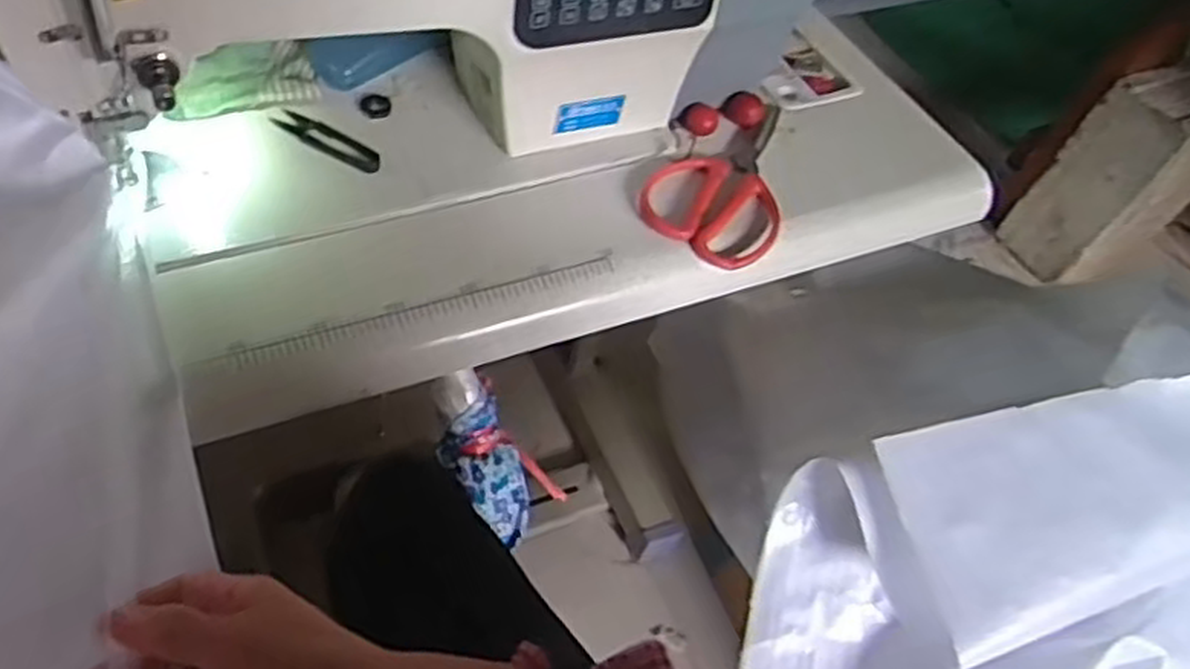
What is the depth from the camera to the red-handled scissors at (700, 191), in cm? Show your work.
Edges: (734, 93), (734, 270)
Actual span across the view ≈ 13.6 cm
Span in pixels = 270 − 93 = 177 px
Focal length ≈ 870 px
Depth = focal length × actual span / span in pixels = 870 × 13.6 / 177 = 66.8 cm
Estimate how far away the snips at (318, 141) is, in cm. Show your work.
Edges: (270, 117), (378, 171)
Actual span across the view ≈ 9.2 cm
Span in pixels = √((378 − 270)² + (171 − 117)²) = 121 px
Depth = focal length × actual span / span in pixels = 870 × 9.2 / 121 = 66.1 cm
